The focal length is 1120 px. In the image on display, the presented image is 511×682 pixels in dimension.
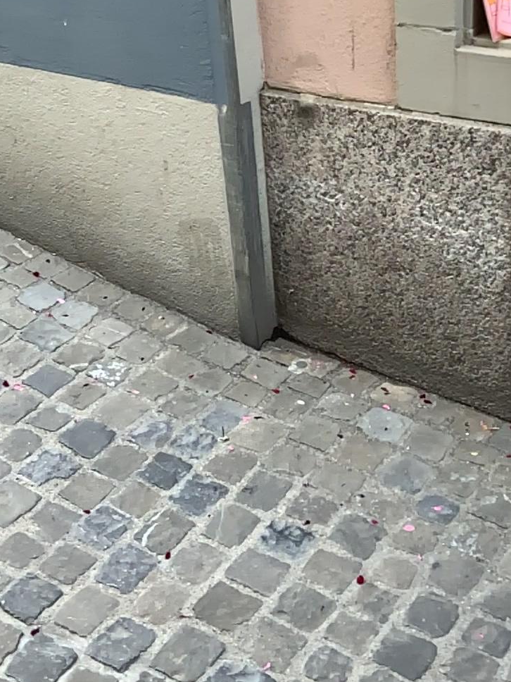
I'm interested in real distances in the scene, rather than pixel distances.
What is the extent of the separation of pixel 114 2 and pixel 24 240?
800 mm

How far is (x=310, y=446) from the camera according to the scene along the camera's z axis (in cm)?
238

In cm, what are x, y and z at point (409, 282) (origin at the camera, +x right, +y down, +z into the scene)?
(33, -13, 241)

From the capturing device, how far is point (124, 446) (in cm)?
238

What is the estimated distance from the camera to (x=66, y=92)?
2.66m

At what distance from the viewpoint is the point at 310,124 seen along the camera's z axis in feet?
7.84

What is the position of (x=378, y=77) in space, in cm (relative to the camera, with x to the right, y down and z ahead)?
(25, -54, 225)

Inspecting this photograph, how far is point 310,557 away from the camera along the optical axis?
2.11 meters

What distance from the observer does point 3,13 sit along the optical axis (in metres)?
2.68

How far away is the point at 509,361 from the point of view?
2340mm

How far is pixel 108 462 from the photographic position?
2.34m

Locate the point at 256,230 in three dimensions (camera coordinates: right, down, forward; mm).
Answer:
(3, -253, 2558)

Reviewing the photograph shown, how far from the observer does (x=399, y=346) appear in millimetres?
2500
